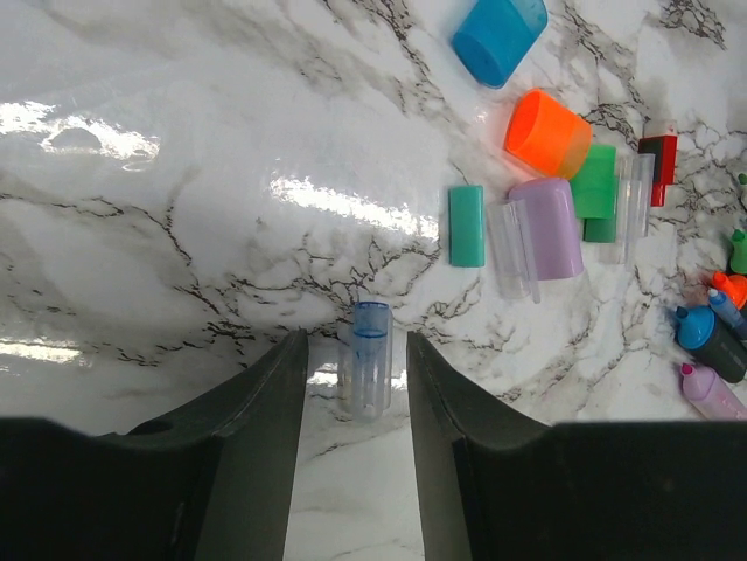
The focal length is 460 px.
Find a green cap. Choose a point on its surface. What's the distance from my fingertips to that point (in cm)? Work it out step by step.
Where the fingertips would meet: at (357, 344), depth ≈ 14.9 cm
Green cap: at (467, 224), depth ≈ 17.0 cm
Ahead = object depth − fingertip depth = 17.0 − 14.9 = 2.1 cm
Right of the fingertips ≈ 4.0 cm
Down from the fingertips ≈ -4.1 cm
Straight-line distance = √(ahead² + right² + down²) = √(2.1² + 4.0² + (-4.1)²) = 6.1 cm
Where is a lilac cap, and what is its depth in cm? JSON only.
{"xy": [547, 224], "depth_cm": 17.7}
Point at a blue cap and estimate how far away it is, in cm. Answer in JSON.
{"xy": [498, 35], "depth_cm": 15.6}
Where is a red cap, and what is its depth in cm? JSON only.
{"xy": [660, 165], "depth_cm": 21.6}
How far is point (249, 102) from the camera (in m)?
0.134
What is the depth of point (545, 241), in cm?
18.0
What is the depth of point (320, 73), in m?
0.142
